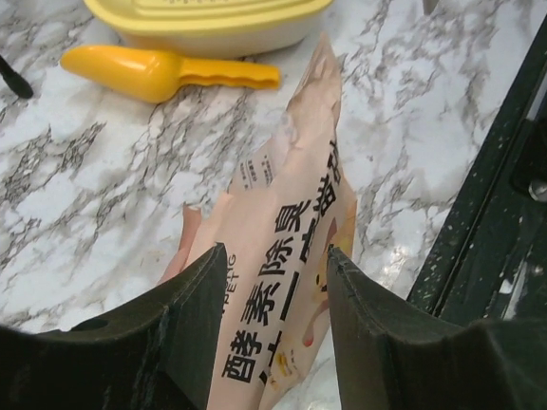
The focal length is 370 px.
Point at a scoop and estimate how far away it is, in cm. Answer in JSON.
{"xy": [149, 76], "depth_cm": 38.2}
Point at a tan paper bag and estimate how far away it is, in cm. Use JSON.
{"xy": [288, 204], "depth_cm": 22.3}
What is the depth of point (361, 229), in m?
0.40
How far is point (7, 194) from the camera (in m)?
0.37
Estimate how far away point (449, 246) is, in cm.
40.9
